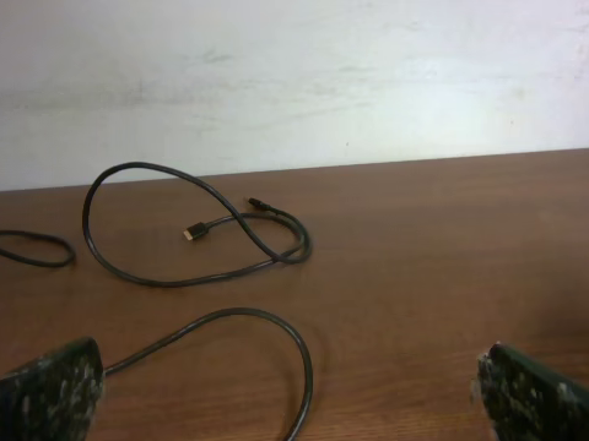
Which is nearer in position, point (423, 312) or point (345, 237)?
point (423, 312)

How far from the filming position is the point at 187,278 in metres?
0.403

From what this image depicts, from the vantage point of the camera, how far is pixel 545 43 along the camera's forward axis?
1.861 feet

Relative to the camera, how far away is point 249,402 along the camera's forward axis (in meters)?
0.277

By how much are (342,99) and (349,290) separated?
1.049 ft

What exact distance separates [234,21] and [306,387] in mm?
459

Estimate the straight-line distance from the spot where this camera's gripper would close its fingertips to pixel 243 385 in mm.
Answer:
217

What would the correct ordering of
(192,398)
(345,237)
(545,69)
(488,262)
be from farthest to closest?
(545,69) → (345,237) → (488,262) → (192,398)

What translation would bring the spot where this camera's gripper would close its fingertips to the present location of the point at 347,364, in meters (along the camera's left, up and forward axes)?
(-0.040, -0.075, 0.206)

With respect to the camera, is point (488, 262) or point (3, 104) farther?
point (3, 104)

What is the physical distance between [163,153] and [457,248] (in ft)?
1.409

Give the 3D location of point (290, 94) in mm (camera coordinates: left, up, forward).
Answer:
(6, 181, 574)

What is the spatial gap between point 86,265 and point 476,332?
39.2 centimetres

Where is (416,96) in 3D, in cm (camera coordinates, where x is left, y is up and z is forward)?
(-18.1, 18.5, 58.8)

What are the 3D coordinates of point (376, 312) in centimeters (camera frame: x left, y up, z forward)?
(-7.2, -8.1, 34.8)

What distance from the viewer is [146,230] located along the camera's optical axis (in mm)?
490

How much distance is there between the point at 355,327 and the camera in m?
0.335

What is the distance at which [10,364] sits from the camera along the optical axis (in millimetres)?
317

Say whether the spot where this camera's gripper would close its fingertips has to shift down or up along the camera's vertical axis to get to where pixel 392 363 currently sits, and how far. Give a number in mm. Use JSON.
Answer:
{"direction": "down", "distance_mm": 75}

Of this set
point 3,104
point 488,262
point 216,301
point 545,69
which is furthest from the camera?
point 545,69

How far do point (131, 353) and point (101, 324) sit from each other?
0.174 ft

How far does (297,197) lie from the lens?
546 mm

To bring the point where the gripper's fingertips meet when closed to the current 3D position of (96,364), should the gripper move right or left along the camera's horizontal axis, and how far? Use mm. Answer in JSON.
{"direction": "left", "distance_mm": 47}

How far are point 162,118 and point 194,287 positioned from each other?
11.61 inches

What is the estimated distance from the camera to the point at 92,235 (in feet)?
1.586

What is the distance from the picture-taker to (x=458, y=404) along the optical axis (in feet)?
0.876
